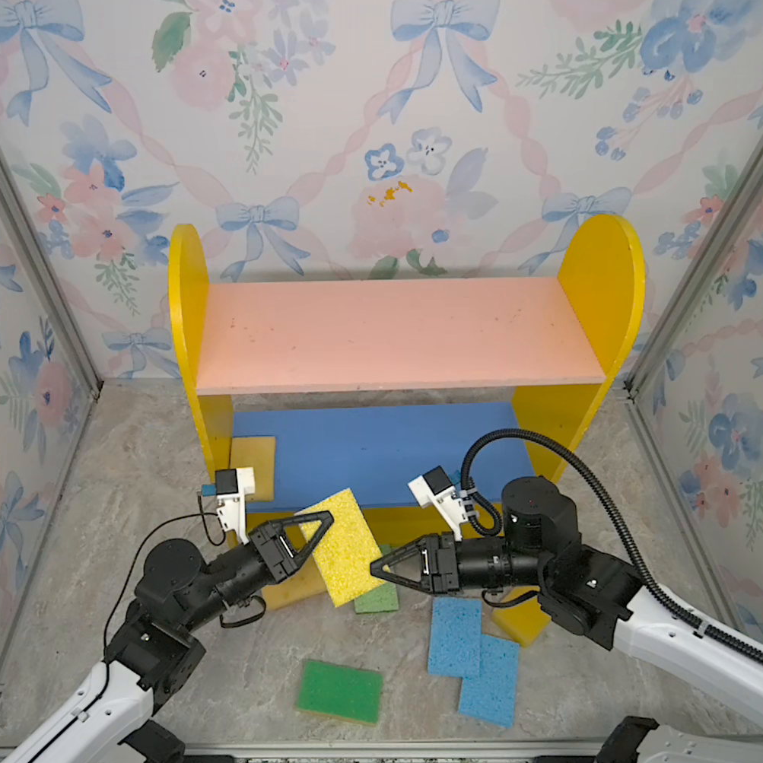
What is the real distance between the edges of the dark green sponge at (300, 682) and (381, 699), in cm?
11.9
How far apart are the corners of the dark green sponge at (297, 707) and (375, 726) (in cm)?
11.4
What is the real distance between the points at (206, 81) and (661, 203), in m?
0.757
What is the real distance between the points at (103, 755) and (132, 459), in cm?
66.2
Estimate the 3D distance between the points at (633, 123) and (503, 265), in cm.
28.2
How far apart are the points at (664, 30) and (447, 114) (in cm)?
29.8
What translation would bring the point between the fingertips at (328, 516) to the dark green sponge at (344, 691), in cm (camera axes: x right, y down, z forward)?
2.3, 27.1, 13.0
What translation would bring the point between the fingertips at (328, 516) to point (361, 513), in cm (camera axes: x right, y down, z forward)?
4.0, -0.4, -0.4
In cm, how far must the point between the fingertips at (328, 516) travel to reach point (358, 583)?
8.8
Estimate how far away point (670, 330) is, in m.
1.120
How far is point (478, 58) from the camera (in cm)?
80.4
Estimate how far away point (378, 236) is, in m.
1.003
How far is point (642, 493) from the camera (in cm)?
106.1
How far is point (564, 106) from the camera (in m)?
0.846
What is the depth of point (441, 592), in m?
0.611
